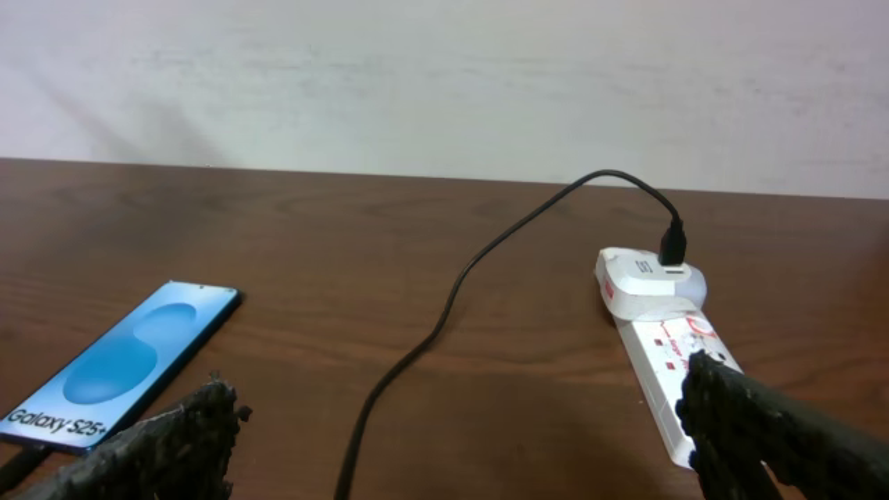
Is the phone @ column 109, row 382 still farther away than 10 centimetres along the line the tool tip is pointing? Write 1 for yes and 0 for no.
1
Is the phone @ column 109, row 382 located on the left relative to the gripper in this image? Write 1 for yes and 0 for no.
1
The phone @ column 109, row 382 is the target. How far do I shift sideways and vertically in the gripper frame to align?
21.8 centimetres to the left; 13.0 centimetres down
